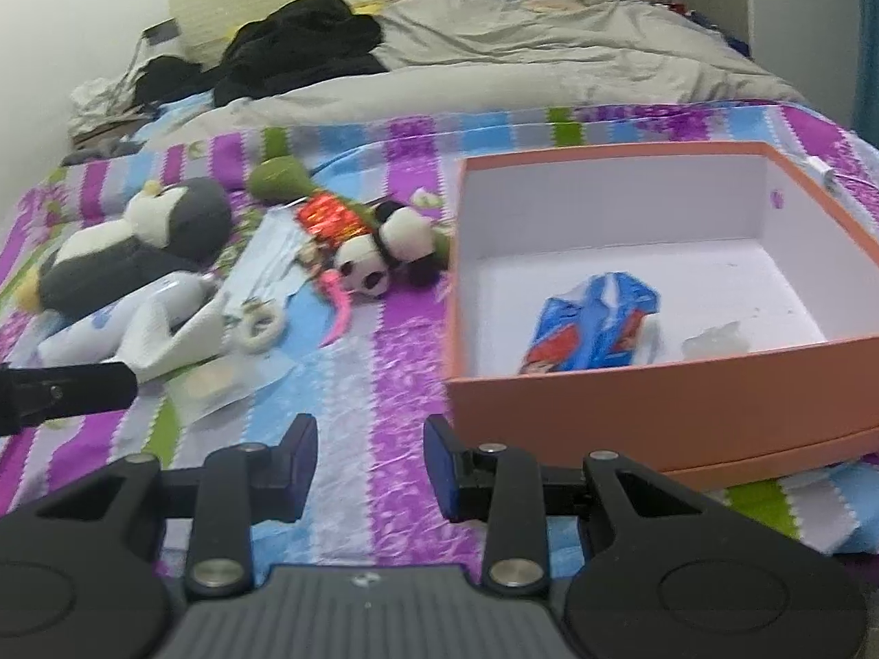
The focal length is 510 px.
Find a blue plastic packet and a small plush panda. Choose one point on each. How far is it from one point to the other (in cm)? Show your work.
Blue plastic packet: pixel (587, 327), depth: about 33.6 cm
Small plush panda: pixel (366, 259), depth: about 51.1 cm
Difference in the image plane: about 16.8 cm
Depth difference = 51.1 - 33.6 = 17.5 cm
Straight-line distance = sqrt(difference in the image plane^2 + depth difference^2) = sqrt(16.8^2 + 17.5^2) = 24.3 cm
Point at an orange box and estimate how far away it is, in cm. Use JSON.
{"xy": [732, 231], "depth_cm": 45.3}
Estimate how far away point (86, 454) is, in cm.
41.0
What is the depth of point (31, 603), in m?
0.04
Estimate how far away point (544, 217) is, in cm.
50.0
